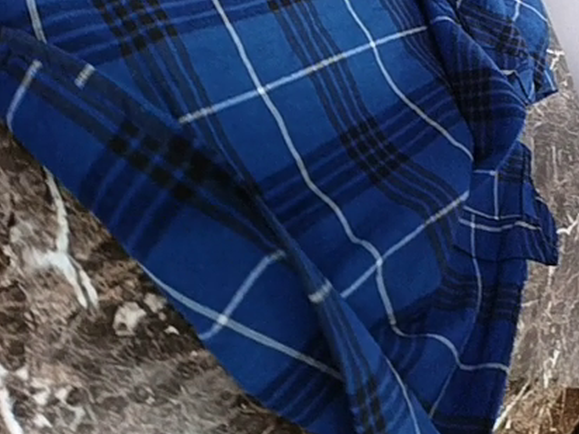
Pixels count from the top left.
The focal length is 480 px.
Relative to the camera, the point at (129, 267) sits at a depth of 215mm.
The point at (319, 142) has a depth from the camera of 283mm.
The point at (250, 158) appears at a camera distance of 254mm.
A string stretched from the point at (134, 14) to the point at (562, 426) would measure 539mm.
Out of the point at (93, 360) and the point at (562, 426), closest to the camera is the point at (93, 360).
The point at (134, 14) is at a depth of 225mm.
The Euclidean distance from the point at (129, 267) to the point at (190, 344) measures 48mm.
